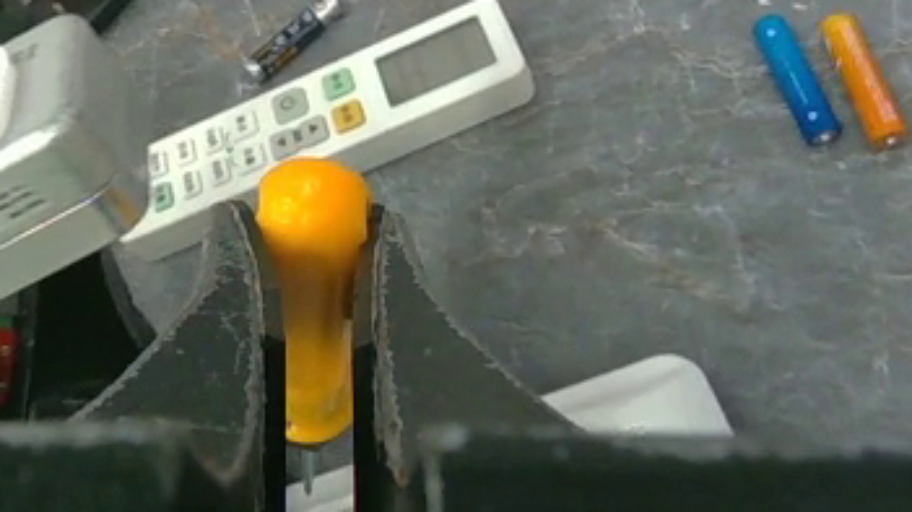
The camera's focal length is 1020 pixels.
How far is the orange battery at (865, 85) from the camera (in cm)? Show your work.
Actual size ≈ 4.2 cm
Endpoints: (835, 17), (893, 147)
Size in pixels = √((893 - 835)² + (147 - 17)²) = 142 px
Depth = focal length × actual size / size in pixels = 1020 × 4.2 / 142 = 30.2 cm
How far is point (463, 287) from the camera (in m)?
0.310
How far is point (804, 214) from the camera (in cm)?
28.4
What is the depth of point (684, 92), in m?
0.317
